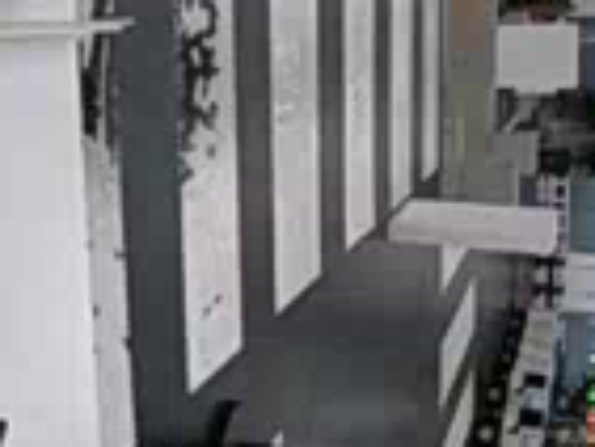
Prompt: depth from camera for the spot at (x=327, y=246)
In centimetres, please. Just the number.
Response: 391.5

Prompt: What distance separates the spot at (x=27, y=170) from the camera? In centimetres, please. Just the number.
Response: 59.5

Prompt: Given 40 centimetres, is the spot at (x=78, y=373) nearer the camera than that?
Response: No.

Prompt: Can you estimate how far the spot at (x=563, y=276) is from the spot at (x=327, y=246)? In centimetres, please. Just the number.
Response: 986.9

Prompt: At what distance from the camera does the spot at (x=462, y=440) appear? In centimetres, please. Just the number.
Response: 843.5

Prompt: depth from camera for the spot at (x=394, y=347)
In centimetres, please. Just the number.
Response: 535.4

